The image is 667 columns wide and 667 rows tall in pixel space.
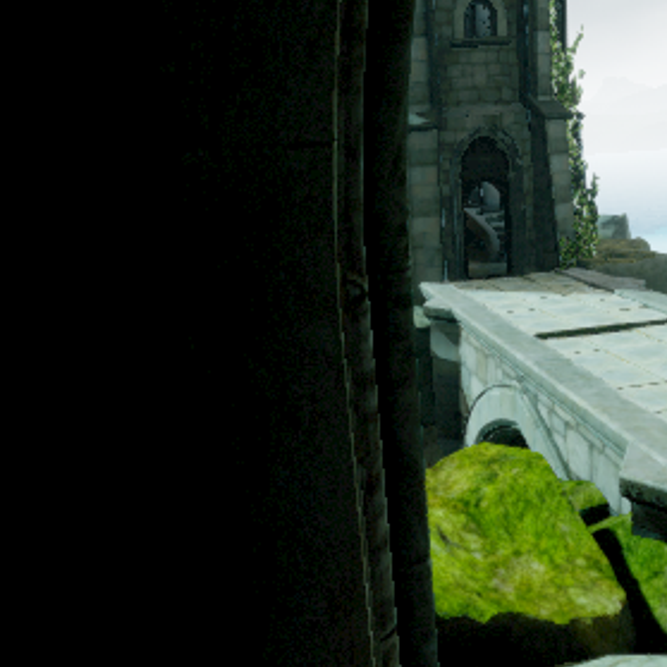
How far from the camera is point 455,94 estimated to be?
61.4 feet

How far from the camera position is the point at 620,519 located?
8173 mm

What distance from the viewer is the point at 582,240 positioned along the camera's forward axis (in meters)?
20.8

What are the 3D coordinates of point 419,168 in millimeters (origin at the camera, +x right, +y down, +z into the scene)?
(2227, -4016, 18660)

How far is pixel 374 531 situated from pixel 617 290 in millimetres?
15246

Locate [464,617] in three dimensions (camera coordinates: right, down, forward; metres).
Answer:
(1.11, 2.33, 6.13)

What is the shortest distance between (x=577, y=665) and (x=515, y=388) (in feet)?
21.5

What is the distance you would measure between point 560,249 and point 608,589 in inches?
538

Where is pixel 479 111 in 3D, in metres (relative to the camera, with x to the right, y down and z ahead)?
(3.70, -5.45, 18.67)

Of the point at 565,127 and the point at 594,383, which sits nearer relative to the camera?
the point at 594,383

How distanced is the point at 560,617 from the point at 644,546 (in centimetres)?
172

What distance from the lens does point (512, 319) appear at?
14698mm

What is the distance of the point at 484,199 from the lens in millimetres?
24640

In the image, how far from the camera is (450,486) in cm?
809

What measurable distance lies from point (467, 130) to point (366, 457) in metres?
17.9

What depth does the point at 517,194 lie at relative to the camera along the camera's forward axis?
1925 centimetres

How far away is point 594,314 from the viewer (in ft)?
46.9

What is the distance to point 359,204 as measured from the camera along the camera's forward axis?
1.73 metres

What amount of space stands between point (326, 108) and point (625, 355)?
1177 centimetres
